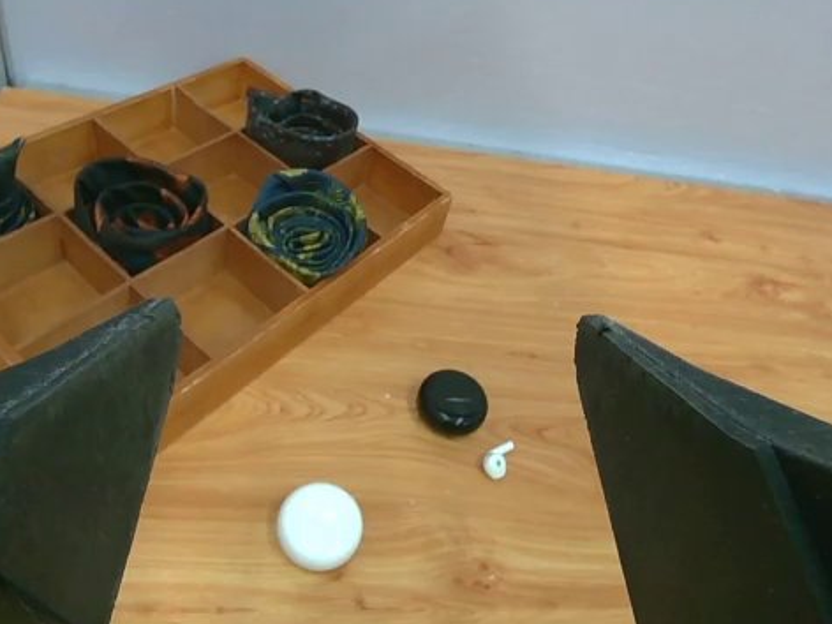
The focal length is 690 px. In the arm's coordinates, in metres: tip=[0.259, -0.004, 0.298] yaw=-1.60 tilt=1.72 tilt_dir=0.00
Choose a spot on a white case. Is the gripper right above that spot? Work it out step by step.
White case: at (321, 526)
Spot straight below the gripper: below the image
Offset right in the image ≈ 0.017 m
Offset up in the image ≈ 0.084 m
Image right, in the arm's axes = (cos(yaw), sin(yaw)) = (cos(-1.60), sin(-1.60)) = (-0.029, -1.000)
Image up, in the arm's axes = (-sin(yaw), cos(yaw)) = (1.000, -0.029)
Move = offset right × image right + offset up × image up = 0.017 × (-0.029, -1.000) + 0.084 × (1.000, -0.029) = (0.084, -0.019) m
Target = tip + move = (0.259, -0.004) + (0.084, -0.019) = (0.343, -0.023) m
Distance to move = √(0.084² + (-0.019)²) = 0.086 m
Lined up (within 0.02 m)? 0.086 ≥ 0.02, so no
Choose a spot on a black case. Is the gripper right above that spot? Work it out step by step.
Black case: at (452, 401)
Spot straight below the gripper: below the image
Offset right in the image ≈ 0.098 m
Offset up in the image ≈ 0.180 m
Image right, in the arm's axes = (cos(yaw), sin(yaw)) = (cos(-1.60), sin(-1.60)) = (-0.029, -1.000)
Image up, in the arm's axes = (-sin(yaw), cos(yaw)) = (1.000, -0.029)
Move = offset right × image right + offset up × image up = 0.098 × (-0.029, -1.000) + 0.180 × (1.000, -0.029) = (0.177, -0.103) m
Target = tip + move = (0.259, -0.004) + (0.177, -0.103) = (0.436, -0.107) m
Distance to move = √(0.177² + (-0.103)²) = 0.205 m
Lined up (within 0.02 m)? 0.205 ≥ 0.02, so no
